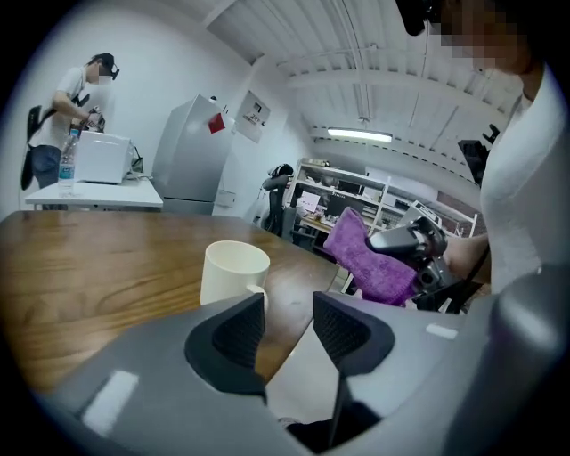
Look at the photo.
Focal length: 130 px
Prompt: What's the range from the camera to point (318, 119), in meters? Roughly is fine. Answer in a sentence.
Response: Point (318, 119) is at a depth of 2.73 meters.

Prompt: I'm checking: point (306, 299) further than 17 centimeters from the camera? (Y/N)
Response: Y

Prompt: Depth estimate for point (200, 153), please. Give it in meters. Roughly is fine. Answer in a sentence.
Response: Point (200, 153) has a depth from the camera of 0.96 meters.

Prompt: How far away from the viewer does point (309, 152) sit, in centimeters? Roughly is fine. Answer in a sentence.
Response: Point (309, 152) lies at roughly 347 centimeters from the camera.

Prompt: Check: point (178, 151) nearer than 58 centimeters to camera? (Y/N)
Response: N

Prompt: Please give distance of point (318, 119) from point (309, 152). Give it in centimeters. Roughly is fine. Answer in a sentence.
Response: The real-world distance between point (318, 119) and point (309, 152) is approximately 92 centimeters.

